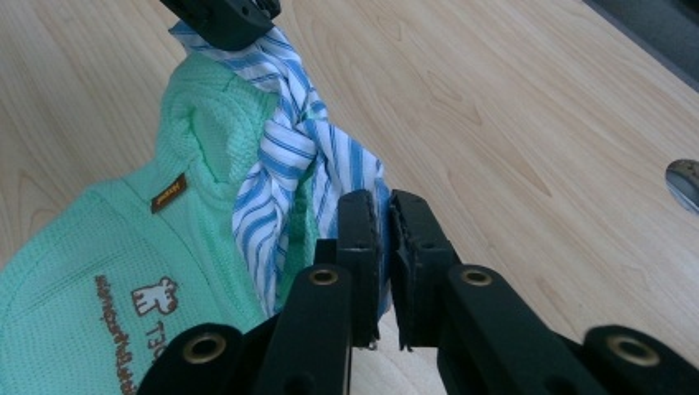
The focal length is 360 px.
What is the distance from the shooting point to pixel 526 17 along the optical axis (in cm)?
32.2

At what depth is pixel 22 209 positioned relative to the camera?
0.217 meters

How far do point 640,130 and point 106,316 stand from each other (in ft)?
1.278

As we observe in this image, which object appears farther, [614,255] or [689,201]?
[689,201]

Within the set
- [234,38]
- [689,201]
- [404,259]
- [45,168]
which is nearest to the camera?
[404,259]

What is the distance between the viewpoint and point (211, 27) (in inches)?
4.98

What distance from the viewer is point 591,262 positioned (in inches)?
9.24

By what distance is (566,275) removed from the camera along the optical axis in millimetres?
230

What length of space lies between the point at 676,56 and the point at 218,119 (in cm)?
144.9

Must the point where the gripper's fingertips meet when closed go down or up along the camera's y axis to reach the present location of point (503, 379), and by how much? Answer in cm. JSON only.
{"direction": "down", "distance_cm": 1.8}

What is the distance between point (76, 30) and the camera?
275 millimetres

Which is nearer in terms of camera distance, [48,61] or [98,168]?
[98,168]

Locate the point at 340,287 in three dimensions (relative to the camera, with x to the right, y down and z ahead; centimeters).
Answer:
(-0.2, 1.6, 6.4)

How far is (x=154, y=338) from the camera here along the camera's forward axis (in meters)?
0.187

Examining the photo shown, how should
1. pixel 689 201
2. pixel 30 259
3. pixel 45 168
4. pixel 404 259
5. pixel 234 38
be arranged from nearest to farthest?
pixel 404 259, pixel 234 38, pixel 30 259, pixel 45 168, pixel 689 201

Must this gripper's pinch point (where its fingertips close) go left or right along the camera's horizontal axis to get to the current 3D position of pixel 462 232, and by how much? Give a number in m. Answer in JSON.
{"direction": "right", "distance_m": 0.066}

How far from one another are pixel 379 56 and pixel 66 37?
0.791ft

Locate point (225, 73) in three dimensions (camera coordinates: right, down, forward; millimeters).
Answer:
(-48, -48, 138)

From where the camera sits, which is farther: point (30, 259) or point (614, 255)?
point (614, 255)

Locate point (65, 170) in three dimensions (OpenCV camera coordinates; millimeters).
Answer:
(-183, -17, 229)

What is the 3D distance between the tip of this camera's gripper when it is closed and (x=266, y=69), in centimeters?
7.1

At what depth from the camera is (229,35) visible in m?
0.128

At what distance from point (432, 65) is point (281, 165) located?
228mm

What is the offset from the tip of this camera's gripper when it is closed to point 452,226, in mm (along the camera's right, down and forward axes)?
(59, 13, 124)

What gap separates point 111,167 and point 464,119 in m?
0.249

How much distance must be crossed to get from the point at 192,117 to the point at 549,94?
0.888 feet

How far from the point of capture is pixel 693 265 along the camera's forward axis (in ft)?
0.786
